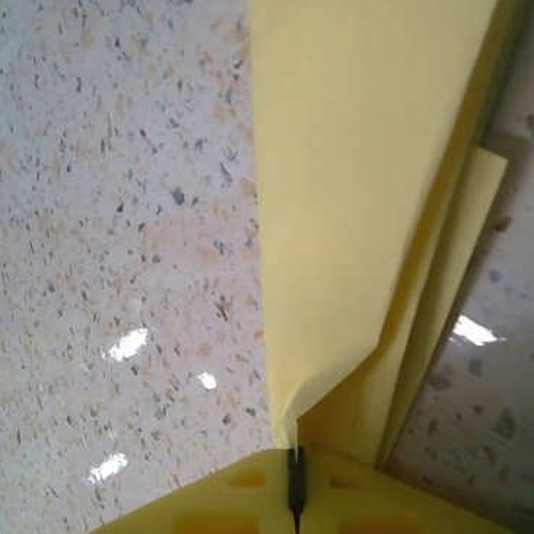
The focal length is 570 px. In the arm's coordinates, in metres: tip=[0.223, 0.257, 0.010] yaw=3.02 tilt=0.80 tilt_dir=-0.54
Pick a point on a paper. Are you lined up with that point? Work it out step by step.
Paper: at (362, 133)
Going straight down, the gripper lands at: (318, 471)
Offset right in the picture ≈ 0.014 m
Offset up in the picture ≈ 0.054 m
Picture right, in the arm's axes = (cos(yaw), sin(yaw)) = (cos(3.02), sin(3.02)) = (-0.993, 0.121)
Picture up, in the arm's axes = (-sin(yaw), cos(yaw)) = (-0.121, -0.993)
Move = offset right * picture right + offset up * picture up = 0.014 * (-0.993, 0.121) + 0.054 * (-0.121, -0.993) = (-0.020, -0.052) m
New position = tip + move = (0.223, 0.257) + (-0.020, -0.052) = (0.203, 0.205) m
Length of the move = sqrt((-0.020)^2 + (-0.052)^2) = 0.056 m
Lined up (within 0.02 m)? 0.056 >= 0.02, so no
